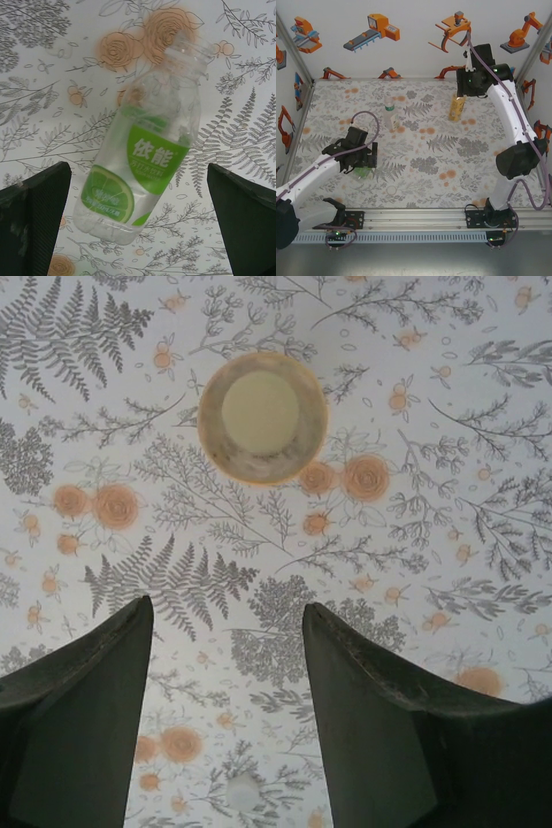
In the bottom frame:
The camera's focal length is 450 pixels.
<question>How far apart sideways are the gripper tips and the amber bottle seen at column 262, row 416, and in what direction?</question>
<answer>Right 1.3 cm.</answer>
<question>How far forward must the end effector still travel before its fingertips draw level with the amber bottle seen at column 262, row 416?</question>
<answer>7.3 cm.</answer>
